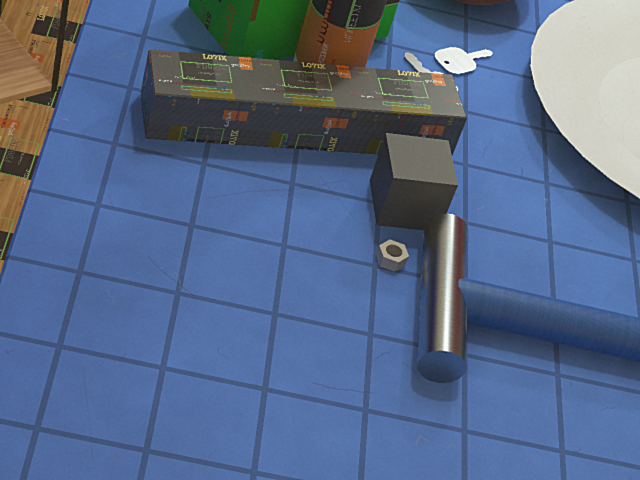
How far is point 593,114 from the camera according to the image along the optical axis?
3.315 feet

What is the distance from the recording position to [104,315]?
79.1 centimetres

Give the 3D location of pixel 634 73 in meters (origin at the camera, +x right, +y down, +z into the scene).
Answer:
(0.228, -0.120, 1.063)

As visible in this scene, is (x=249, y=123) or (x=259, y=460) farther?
(x=249, y=123)

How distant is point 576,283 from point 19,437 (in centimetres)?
35.7

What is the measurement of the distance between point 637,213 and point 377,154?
0.175 metres

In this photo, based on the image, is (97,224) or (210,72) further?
(210,72)

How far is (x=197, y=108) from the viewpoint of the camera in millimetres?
886

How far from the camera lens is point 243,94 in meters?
0.891

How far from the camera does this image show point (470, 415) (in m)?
0.801

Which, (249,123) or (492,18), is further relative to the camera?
(492,18)

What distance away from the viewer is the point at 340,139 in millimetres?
923

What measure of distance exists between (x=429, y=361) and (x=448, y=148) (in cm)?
15.5

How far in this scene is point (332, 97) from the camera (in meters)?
0.909

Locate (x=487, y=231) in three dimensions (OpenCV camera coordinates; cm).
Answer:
(10.4, -0.5, 91.0)

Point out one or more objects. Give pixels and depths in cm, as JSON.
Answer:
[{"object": "hammer", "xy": [498, 310], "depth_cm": 83.3}, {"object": "key", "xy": [459, 60], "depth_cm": 102.6}]

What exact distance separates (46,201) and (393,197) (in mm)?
203

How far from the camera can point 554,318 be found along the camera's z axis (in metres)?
0.836
